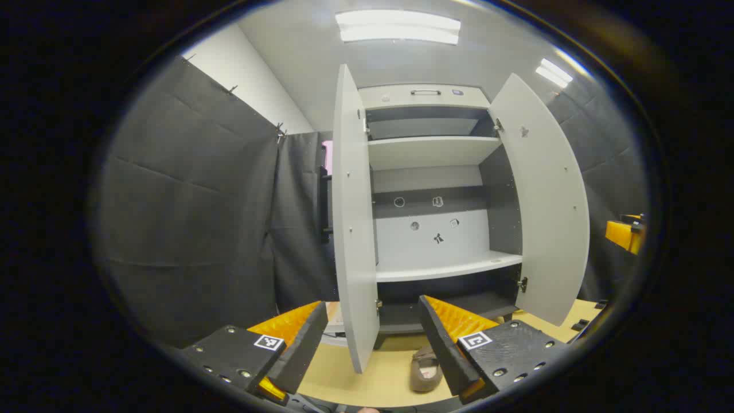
<question>How far does the camera sit from point [479, 326]?
[a] 33.7 cm
[b] 69.6 cm
[c] 16.3 cm
[d] 7.9 cm</question>
<answer>d</answer>
<question>Which is farther away in this picture, point [490, 281] or point [238, 279]?
[a] point [490, 281]
[b] point [238, 279]</question>
<answer>b</answer>
<question>Give the depth of point [336, 101] relative to the camera.
[a] 16.8 cm
[b] 29.3 cm</question>
<answer>b</answer>
<question>Find the distance between point [218, 167] and the camera.
[a] 146.7 cm
[b] 287.3 cm
[c] 38.3 cm
[d] 74.9 cm</question>
<answer>d</answer>
